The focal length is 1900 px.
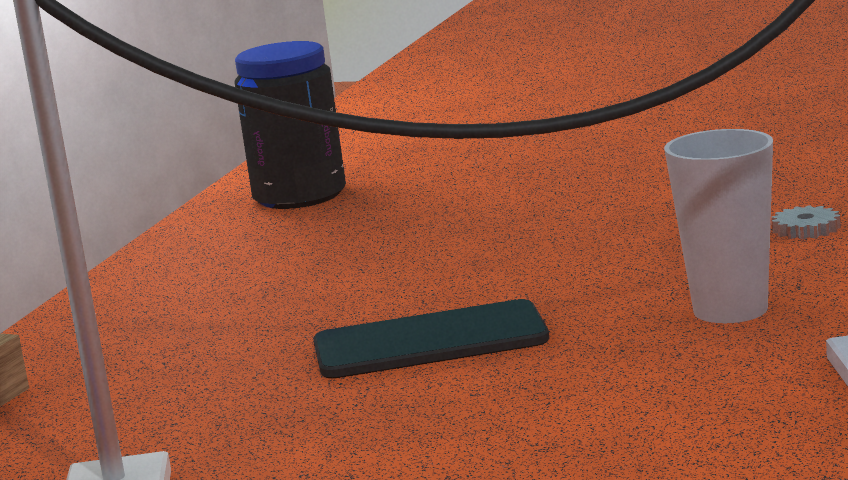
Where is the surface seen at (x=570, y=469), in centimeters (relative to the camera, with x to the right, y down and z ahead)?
(7.9, 12.4, 102.4)

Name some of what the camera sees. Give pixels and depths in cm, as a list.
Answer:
- cup (724, 219): 117.0 cm
- jar (286, 144): 153.0 cm

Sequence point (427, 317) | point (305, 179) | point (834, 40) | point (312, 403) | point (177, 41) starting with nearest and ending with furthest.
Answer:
point (312, 403) → point (427, 317) → point (305, 179) → point (834, 40) → point (177, 41)

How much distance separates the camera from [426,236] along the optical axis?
144.1cm

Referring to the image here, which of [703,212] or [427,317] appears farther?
[427,317]

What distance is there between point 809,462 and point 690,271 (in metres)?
0.228

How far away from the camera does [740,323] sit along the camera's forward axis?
1.196 m

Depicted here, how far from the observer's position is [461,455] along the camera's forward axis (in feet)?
3.470

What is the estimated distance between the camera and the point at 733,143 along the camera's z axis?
1214mm

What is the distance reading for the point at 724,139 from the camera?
3.987 ft

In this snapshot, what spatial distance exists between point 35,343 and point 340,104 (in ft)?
2.044

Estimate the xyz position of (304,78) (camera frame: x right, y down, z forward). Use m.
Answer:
(-0.096, -0.129, 1.521)

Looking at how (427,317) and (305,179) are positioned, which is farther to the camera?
(305,179)

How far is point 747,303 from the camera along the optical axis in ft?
3.918

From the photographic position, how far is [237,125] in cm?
230.3

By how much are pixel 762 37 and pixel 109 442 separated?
412 millimetres

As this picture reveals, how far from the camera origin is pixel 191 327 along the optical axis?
4.297 feet

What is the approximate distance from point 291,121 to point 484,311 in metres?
0.344
